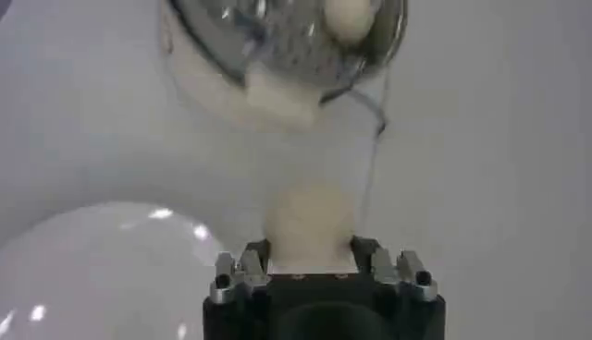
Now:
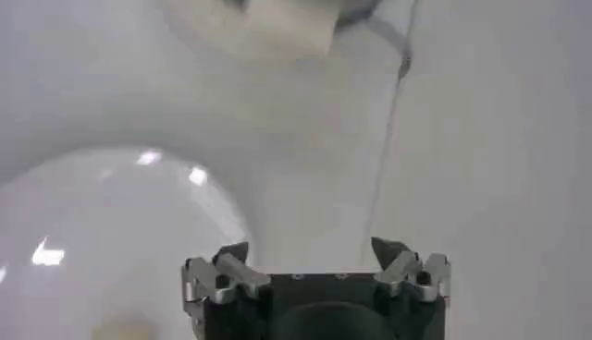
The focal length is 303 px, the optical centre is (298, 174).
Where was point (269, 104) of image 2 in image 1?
[262, 164]
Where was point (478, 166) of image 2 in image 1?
[452, 217]
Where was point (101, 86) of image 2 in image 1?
[114, 149]
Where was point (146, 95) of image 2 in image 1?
[154, 156]
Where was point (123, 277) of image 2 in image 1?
[119, 328]
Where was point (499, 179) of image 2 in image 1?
[473, 229]
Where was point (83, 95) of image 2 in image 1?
[98, 157]
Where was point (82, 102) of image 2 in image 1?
[97, 162]
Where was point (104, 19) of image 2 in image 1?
[123, 93]
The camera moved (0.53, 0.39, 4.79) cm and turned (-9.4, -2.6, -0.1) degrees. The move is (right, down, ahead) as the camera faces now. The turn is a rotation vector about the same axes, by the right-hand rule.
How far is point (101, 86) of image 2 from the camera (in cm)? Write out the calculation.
Match in image 1: (114, 149)
Lens distortion: small
With the camera's turn undone = (114, 149) rotated by (9.4, 2.6, 0.1) degrees = (128, 99)
Parallax in x = 128 - 101 = 27 px
Pixels from centre = 128 - 298 = -170 px
Depth = (focal length · move right - pixels from centre · move ahead) / parallax = (303 · 0.53 - (-170) · 4.79) / 27 = (160.59 - (-814.3)) / 27 = 974.89 / 27 = 36.1 cm
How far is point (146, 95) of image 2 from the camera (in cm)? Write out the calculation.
Match in image 1: (154, 156)
Lens distortion: small
With the camera's turn undone = (154, 156) rotated by (9.4, 2.6, 0.1) degrees = (167, 106)
Parallax in x = 167 - 146 = 21 px
Pixels from centre = 167 - 298 = -131 px
Depth = (focal length · move right - pixels from centre · move ahead) / parallax = (303 · 0.53 - (-131) · 4.79) / 21 = (160.59 - (-627.49)) / 21 = 788.08 / 21 = 37.5 cm
